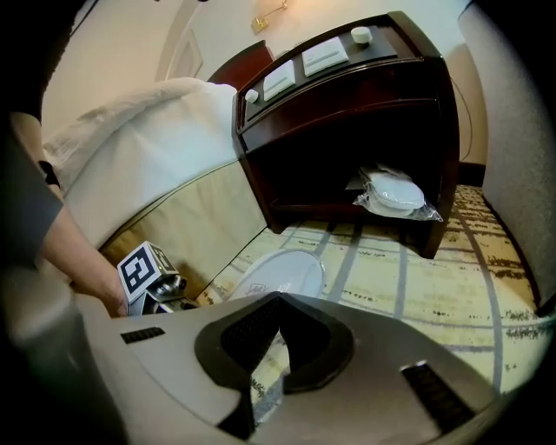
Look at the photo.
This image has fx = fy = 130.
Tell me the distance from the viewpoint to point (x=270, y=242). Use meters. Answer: The depth is 0.465 meters.
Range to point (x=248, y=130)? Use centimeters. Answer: The camera is 31.3 centimeters from point (x=248, y=130).
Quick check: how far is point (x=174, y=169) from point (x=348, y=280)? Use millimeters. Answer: About 494 millimeters, straight-line.
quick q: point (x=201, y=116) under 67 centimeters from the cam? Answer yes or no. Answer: Yes.
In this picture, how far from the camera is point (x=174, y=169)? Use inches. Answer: Close to 10.6 inches.
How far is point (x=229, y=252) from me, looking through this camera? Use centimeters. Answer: 42.8 centimeters from the camera.
